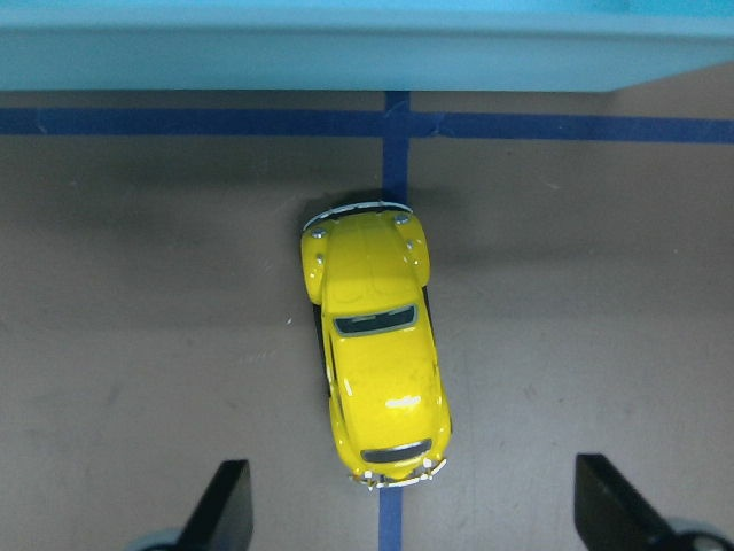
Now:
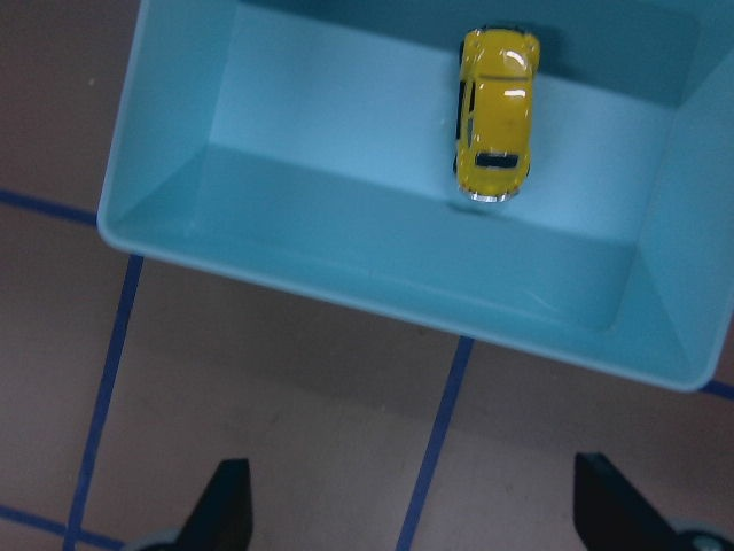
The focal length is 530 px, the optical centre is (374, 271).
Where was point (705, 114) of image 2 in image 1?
out of view
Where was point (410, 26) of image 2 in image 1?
out of view
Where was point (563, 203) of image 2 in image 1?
out of view
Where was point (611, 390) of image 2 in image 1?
[643, 180]
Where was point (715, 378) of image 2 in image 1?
out of view
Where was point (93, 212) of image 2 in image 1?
out of view
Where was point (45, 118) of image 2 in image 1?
out of view
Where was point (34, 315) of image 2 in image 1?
out of view
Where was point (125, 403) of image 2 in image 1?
out of view
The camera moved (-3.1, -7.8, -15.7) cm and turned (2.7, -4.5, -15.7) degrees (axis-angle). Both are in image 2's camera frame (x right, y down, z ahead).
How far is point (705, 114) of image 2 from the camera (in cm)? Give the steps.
Same point in image 1: out of view, so can't triangulate
Depth ≈ 32.6 cm
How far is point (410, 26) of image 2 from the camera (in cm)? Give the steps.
Same point in image 1: out of view, so can't triangulate
Depth ≈ 35.3 cm
